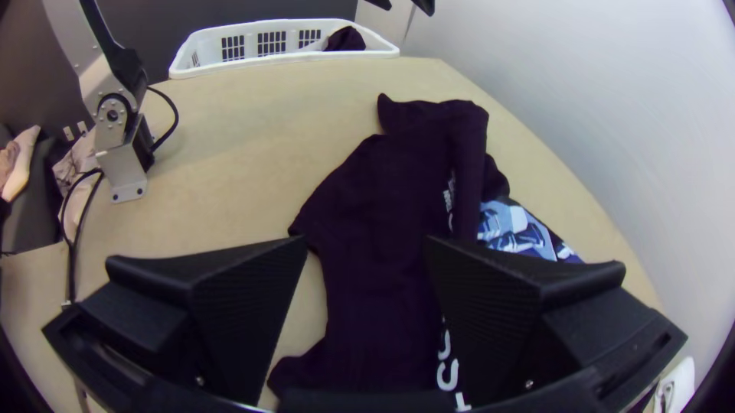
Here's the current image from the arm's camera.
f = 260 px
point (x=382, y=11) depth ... 1106 millimetres.
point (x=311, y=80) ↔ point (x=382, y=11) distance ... 930 millimetres.
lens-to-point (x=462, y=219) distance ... 227 millimetres.
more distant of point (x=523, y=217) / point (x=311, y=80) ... Point (x=311, y=80).
